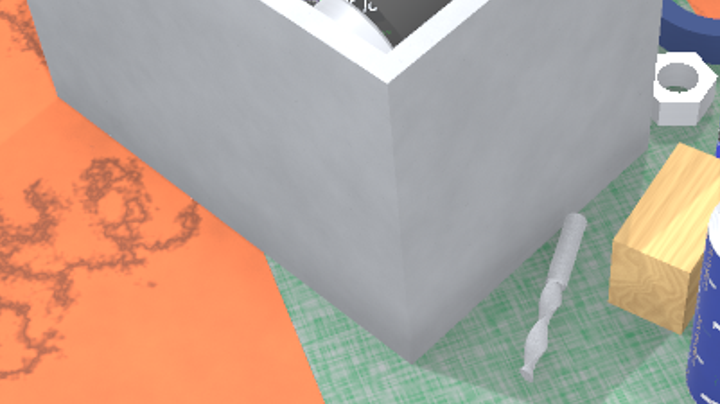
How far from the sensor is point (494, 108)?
0.82 m

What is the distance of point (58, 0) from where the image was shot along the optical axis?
3.112ft

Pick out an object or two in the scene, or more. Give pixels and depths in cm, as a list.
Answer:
- block (670, 237): 87.4 cm

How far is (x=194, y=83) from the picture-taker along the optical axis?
0.88 metres

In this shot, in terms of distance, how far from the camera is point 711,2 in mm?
1057

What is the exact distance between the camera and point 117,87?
0.96 meters

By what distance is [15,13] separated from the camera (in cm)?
109.8

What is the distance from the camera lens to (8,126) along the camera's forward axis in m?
1.04
